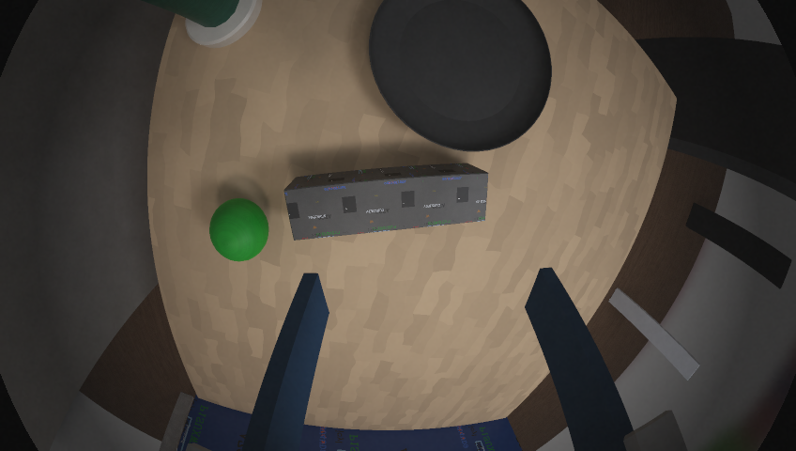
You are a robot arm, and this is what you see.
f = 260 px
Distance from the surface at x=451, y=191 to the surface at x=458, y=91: 4.5in
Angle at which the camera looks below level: 65 degrees
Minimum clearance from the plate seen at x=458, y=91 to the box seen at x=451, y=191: 0.6in
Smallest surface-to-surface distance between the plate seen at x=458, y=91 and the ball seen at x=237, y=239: 6.5in
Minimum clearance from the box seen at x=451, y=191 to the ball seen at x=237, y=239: 1.3in
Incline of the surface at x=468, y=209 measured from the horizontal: 0 degrees
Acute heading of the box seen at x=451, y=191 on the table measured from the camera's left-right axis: 3 degrees
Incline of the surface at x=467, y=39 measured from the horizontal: 0 degrees
